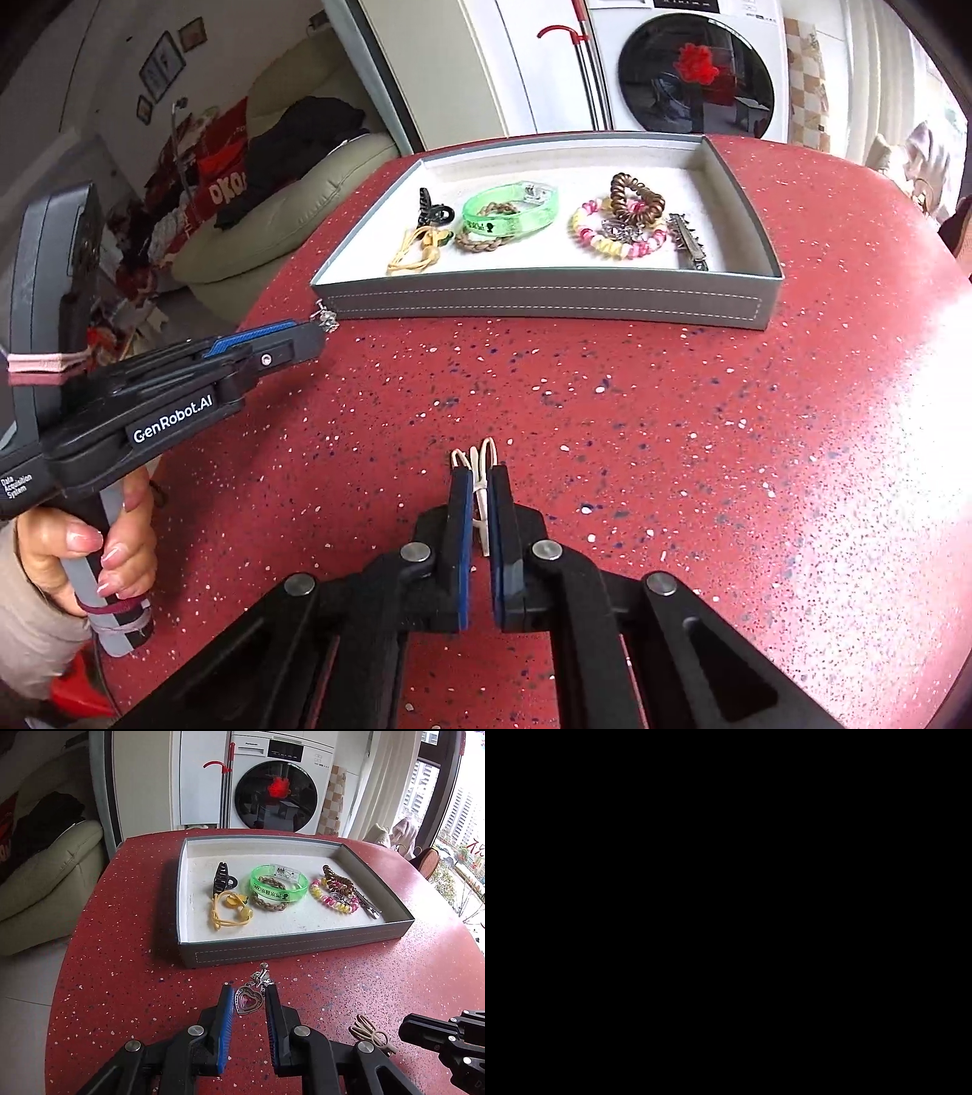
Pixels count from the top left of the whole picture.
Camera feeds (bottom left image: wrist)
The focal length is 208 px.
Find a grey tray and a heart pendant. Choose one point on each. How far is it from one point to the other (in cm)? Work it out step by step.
Grey tray: at (281, 947), depth ≈ 18.4 cm
Heart pendant: at (248, 1001), depth ≈ 12.9 cm
Difference in the image plane ≈ 4.4 cm
Depth difference = 18.4 − 12.9 = 5.5 cm
Total distance = √(difference in the image plane² + depth difference²) = √(4.4² + 5.5²) = 7.0 cm
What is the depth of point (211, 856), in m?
0.312
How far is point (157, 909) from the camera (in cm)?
23.2
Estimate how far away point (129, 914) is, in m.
0.223
